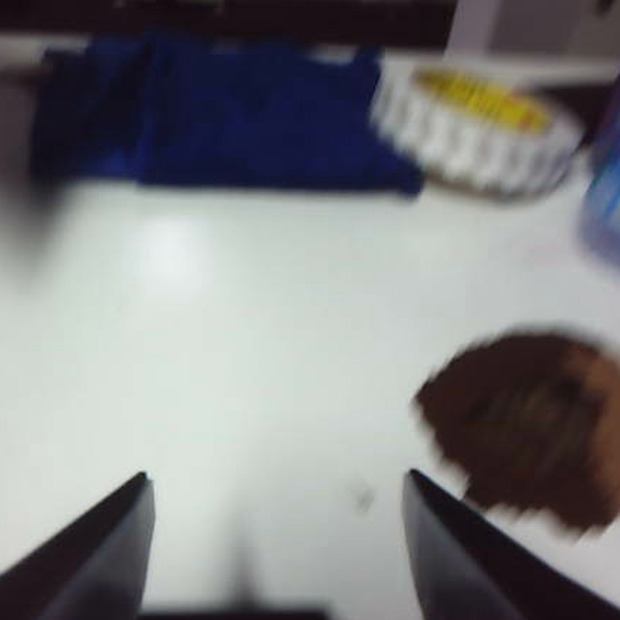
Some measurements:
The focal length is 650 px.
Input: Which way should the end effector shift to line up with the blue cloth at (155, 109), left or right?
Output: The answer is left.
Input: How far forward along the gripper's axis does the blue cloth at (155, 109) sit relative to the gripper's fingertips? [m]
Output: I'd say 0.313m.
